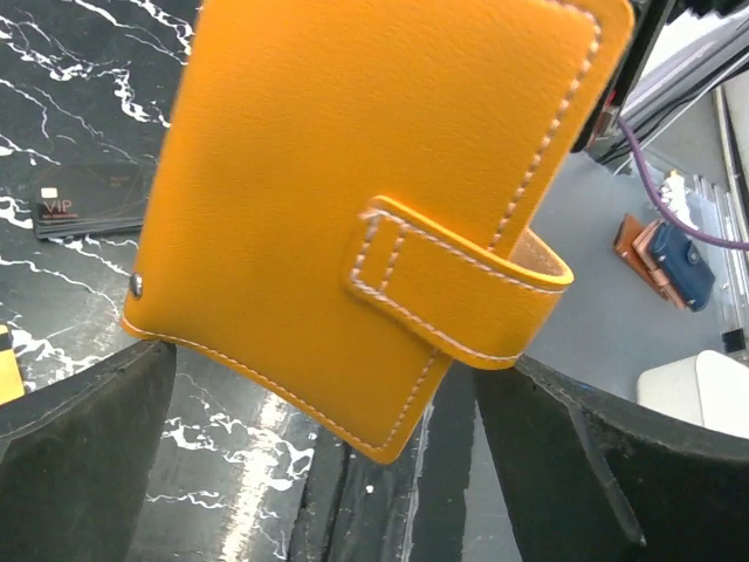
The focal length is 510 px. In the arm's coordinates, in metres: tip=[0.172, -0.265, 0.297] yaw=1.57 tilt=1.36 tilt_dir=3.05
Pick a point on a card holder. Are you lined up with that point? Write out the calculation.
Card holder: at (346, 266)
Where the gripper would land if lowered vertically: (180, 464)
Offset right in the image: about -0.016 m, ignoring height (the point only appears right of the landing spot because of the viewpoint)
Offset up in the image: about -0.003 m
Image right, in the arm's axes = (cos(yaw), sin(yaw)) = (cos(1.57), sin(1.57)) = (0.001, 1.000)
Image up, in the arm's axes = (-sin(yaw), cos(yaw)) = (-1.000, 0.001)
Move = offset right * image right + offset up * image up = -0.016 * (0.001, 1.000) + (-0.003) * (-1.000, 0.001) = (0.003, -0.016) m
Target = tip + move = (0.172, -0.265) + (0.003, -0.016) = (0.175, -0.281) m
Distance to move = sqrt(0.003^2 + (-0.016)^2) = 0.016 m
Lined up (within 0.02 m)? 0.016 < 0.02, so yes
